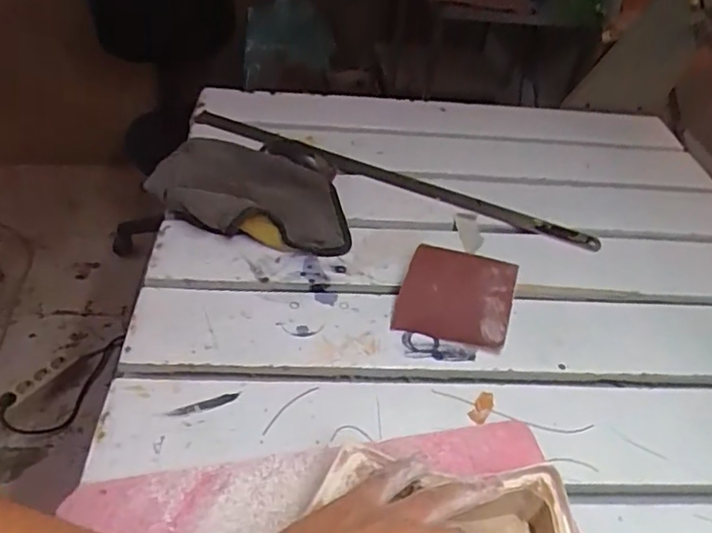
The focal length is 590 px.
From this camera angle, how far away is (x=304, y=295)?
21.77 inches

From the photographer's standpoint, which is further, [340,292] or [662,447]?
[340,292]

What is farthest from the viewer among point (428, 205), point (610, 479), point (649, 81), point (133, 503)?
point (649, 81)

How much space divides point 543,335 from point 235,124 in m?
0.471

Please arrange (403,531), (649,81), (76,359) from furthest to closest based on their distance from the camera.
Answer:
1. (76,359)
2. (649,81)
3. (403,531)

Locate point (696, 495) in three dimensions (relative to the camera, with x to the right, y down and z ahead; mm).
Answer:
(253, 170, 435)

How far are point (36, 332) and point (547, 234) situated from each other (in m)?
1.385

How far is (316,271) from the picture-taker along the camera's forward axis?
57.4 centimetres

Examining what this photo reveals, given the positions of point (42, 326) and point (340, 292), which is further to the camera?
point (42, 326)

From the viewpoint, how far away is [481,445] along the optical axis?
1.444ft

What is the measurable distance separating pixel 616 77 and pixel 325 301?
0.610 m

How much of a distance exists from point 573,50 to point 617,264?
93.9 centimetres

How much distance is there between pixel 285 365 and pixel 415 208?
0.853 ft

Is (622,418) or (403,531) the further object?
(622,418)

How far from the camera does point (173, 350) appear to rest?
1.593ft

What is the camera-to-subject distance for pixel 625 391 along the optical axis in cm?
50.5

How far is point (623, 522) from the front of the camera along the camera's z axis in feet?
1.359

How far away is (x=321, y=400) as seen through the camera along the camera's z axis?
46.9 cm

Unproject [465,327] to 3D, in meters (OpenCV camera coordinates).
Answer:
(0.097, 0.054, 0.520)

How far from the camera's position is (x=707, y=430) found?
1.548 feet

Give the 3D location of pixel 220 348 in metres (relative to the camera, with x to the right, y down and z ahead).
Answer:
(-0.115, 0.070, 0.497)

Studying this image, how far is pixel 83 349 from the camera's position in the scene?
1494mm

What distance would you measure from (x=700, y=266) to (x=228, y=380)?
52.4 centimetres
